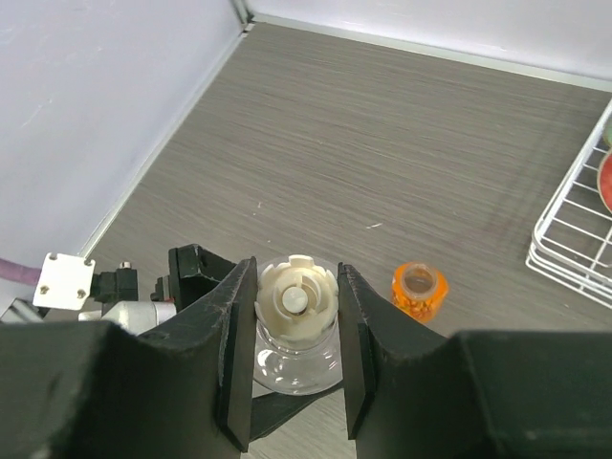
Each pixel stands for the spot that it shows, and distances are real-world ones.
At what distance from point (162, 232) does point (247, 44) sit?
42.8cm

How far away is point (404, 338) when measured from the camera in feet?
0.252

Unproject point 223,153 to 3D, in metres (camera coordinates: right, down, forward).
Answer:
(-0.149, -0.134, 0.666)

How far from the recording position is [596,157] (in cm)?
48.8

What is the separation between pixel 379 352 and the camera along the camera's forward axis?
7.1cm

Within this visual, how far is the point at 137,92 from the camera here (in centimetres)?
69.0

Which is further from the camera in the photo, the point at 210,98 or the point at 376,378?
the point at 210,98

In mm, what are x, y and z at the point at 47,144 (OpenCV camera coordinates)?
(-415, -134, 592)

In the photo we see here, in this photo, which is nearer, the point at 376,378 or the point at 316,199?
the point at 376,378

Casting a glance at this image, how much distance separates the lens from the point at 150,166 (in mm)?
697

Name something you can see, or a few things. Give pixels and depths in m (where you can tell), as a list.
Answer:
- clear bottle (296, 368)
- cream-white cap (296, 300): 0.131 m

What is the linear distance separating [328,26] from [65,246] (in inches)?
25.63

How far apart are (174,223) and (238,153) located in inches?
6.42

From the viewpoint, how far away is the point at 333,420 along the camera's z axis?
0.457 m

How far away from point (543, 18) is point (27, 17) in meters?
0.724

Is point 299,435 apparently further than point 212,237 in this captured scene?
No

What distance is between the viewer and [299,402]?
238mm

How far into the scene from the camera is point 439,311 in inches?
18.79
